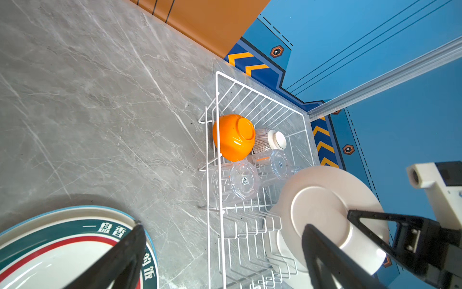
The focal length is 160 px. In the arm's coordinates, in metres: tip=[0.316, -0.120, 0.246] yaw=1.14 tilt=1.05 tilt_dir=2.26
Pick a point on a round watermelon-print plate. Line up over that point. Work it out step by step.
Round watermelon-print plate: pixel (52, 246)
Spot straight below the gripper: (136, 227)
Error right in the image ≈ -0.092 m
Error up in the image ≈ -0.016 m
Image right, in the arm's axes = (cos(yaw), sin(yaw)) = (cos(1.14), sin(1.14)) = (0.418, 0.909)
Image up, in the arm's axes = (-sin(yaw), cos(yaw)) = (-0.909, 0.418)
Move = error right × image right + error up × image up = -0.092 × (0.418, 0.909) + (-0.016) × (-0.909, 0.418) = (-0.024, -0.090) m
Target = tip + move = (0.316, -0.120) + (-0.024, -0.090) = (0.292, -0.210) m
Length of the move = √((-0.024)² + (-0.090)²) = 0.093 m
Lined up before the move (within 0.02 m)? 0.093 ≥ 0.02, so no
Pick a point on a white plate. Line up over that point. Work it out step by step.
White plate: pixel (321, 192)
Spot straight below the gripper: (136, 227)
Error right in the image ≈ 0.262 m
Error up in the image ≈ 0.052 m
Image right, in the arm's axes = (cos(yaw), sin(yaw)) = (cos(1.14), sin(1.14)) = (0.418, 0.909)
Image up, in the arm's axes = (-sin(yaw), cos(yaw)) = (-0.909, 0.418)
Move = error right × image right + error up × image up = 0.262 × (0.418, 0.909) + 0.052 × (-0.909, 0.418) = (0.062, 0.260) m
Target = tip + move = (0.316, -0.120) + (0.062, 0.260) = (0.378, 0.140) m
Length of the move = √(0.062² + 0.260²) = 0.267 m
Lined up before the move (within 0.02 m)? 0.267 ≥ 0.02, so no
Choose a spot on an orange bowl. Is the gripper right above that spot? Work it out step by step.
Orange bowl: pixel (236, 127)
Spot straight below the gripper: (136, 227)
Error right in the image ≈ 0.148 m
Error up in the image ≈ 0.187 m
Image right, in the arm's axes = (cos(yaw), sin(yaw)) = (cos(1.14), sin(1.14)) = (0.418, 0.909)
Image up, in the arm's axes = (-sin(yaw), cos(yaw)) = (-0.909, 0.418)
Move = error right × image right + error up × image up = 0.148 × (0.418, 0.909) + 0.187 × (-0.909, 0.418) = (-0.108, 0.213) m
Target = tip + move = (0.316, -0.120) + (-0.108, 0.213) = (0.208, 0.093) m
Length of the move = √((-0.108)² + 0.213²) = 0.239 m
Lined up (within 0.02 m)? 0.239 ≥ 0.02, so no
